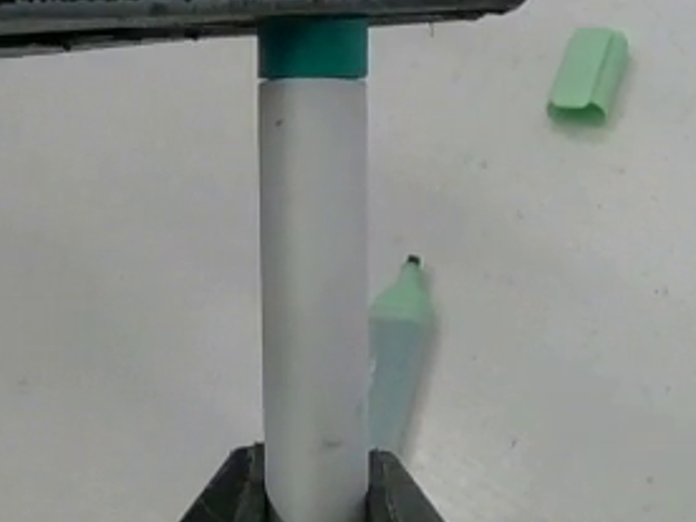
Relative to the camera, the loose pale green cap @ x=586, y=74 sits at a depth of 390 mm.
Seen from the camera, the white pen @ x=316, y=286 lies at a depth of 114 mm.
The camera sees point x=603, y=518 at a depth of 300 mm.
Taking depth into account, the loose pale green cap @ x=586, y=74 and the white pen @ x=316, y=286 are 301 mm apart.
The camera is separated from point x=601, y=208 by 366 mm.
For point x=134, y=397 versus point x=311, y=56, closer to the camera is point x=311, y=56.
From the viewpoint of this photo, point x=346, y=291 is 116 mm away.
Looking through the camera, point x=407, y=301 is about 360 mm away.
